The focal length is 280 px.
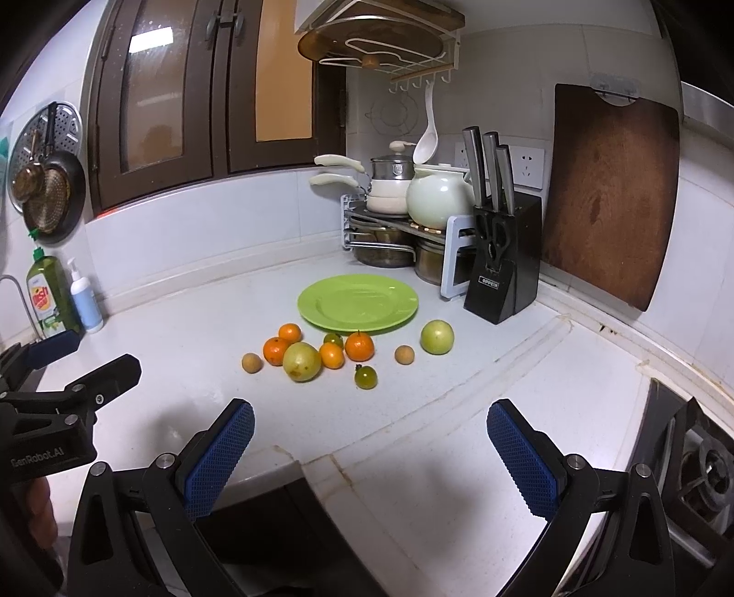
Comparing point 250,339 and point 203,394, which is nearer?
point 203,394

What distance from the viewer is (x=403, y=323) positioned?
1.562 feet

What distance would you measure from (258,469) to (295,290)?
1.346ft

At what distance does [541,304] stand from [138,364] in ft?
2.17

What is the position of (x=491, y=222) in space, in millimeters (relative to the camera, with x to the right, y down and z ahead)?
(188, -146, 401)

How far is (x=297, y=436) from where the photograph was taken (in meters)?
0.28

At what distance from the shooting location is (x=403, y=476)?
0.779 ft

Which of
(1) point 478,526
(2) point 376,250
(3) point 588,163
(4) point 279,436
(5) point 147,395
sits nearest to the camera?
(1) point 478,526

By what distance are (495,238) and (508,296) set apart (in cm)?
10.9

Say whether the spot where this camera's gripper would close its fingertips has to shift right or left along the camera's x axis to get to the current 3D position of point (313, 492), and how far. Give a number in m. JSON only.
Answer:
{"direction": "left", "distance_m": 0.056}

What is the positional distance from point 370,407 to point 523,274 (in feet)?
1.15

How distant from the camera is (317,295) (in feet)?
1.76

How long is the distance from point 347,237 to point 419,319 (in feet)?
1.34

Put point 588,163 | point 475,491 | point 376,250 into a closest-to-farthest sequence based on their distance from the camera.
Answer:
point 475,491 → point 588,163 → point 376,250

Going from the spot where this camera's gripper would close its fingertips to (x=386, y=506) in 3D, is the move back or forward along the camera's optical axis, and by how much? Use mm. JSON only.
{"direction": "forward", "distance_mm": 81}

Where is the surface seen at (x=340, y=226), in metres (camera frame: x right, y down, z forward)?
(-0.093, -0.261, 0.799)

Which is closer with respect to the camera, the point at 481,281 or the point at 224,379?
the point at 224,379

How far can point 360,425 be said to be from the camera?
0.29 m

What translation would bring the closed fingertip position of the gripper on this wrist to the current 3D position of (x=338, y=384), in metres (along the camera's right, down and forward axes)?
(-0.043, 0.051, 0.220)

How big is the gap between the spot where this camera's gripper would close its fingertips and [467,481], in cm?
18.2

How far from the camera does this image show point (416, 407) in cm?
31.6

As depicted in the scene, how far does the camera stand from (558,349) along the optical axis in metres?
0.40

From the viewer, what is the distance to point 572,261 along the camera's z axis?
1.447ft

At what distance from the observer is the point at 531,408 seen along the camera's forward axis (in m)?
0.30

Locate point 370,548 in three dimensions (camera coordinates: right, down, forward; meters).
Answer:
(-0.001, 0.191, 0.174)

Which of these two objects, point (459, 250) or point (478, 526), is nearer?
point (478, 526)

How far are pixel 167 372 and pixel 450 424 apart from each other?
0.41 meters
